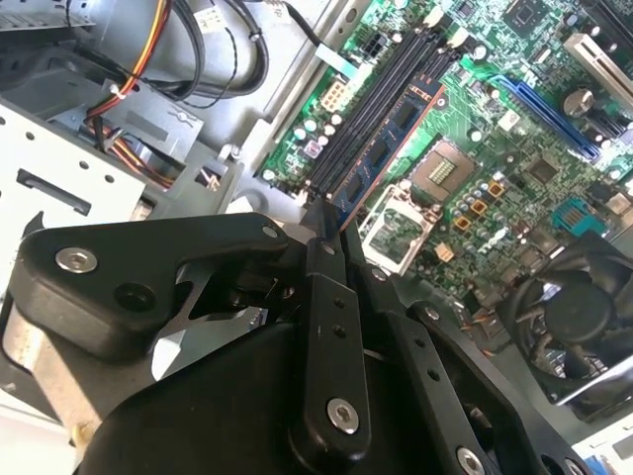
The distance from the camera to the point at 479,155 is thirty centimetres.
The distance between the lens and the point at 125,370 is seven centimetres.
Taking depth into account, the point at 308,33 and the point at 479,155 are sixteen centimetres apart.
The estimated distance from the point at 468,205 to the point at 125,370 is thirty centimetres.
